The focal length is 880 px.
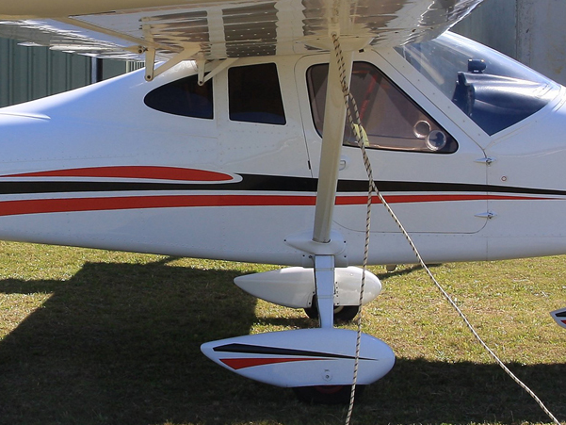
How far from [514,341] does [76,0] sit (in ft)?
12.9

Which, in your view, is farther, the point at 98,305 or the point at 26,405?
the point at 98,305

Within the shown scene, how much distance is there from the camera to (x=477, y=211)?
5.24 m

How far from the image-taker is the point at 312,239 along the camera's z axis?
5.17 metres

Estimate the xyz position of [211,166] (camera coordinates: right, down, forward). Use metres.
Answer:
(-0.42, -0.27, 5.15)

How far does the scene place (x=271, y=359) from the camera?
174 inches

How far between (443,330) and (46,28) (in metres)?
3.23

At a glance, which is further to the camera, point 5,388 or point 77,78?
point 77,78

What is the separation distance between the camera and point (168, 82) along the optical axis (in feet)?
17.2

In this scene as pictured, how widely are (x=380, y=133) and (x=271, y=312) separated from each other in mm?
1695

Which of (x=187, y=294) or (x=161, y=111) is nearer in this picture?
(x=161, y=111)

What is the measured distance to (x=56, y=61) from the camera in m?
10.2

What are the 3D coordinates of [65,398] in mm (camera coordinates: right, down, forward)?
(-1089, 933, 4380)

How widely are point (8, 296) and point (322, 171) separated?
116 inches

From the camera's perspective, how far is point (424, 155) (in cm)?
519

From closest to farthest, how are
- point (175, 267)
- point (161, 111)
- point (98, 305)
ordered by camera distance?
point (161, 111)
point (98, 305)
point (175, 267)

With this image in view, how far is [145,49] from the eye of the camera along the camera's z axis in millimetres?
4695

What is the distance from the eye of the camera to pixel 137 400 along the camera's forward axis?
443cm

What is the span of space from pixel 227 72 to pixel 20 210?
1469mm

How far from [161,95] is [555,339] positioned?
2.82m

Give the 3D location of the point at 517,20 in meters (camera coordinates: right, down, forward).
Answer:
(3.24, -2.73, 13.06)

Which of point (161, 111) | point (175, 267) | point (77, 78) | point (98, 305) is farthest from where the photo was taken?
point (77, 78)

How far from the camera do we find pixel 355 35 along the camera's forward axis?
439 centimetres
